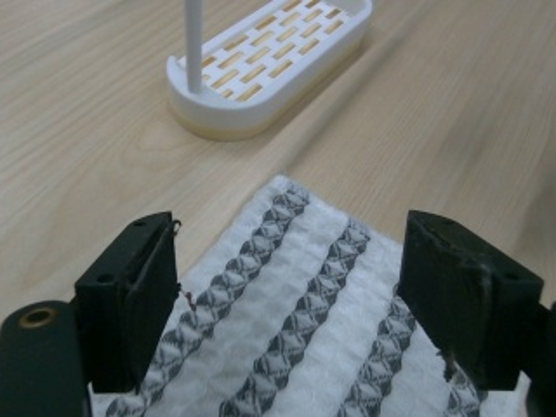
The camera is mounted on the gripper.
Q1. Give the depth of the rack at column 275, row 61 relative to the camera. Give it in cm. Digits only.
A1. 23.6

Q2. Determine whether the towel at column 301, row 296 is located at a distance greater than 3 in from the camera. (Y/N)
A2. Y.

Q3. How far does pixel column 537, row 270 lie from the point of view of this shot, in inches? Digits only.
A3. 7.6

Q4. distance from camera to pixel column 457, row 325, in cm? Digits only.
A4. 7.8

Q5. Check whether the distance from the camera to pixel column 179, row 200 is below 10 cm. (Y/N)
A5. N.

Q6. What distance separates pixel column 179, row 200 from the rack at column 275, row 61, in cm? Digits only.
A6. 11.1

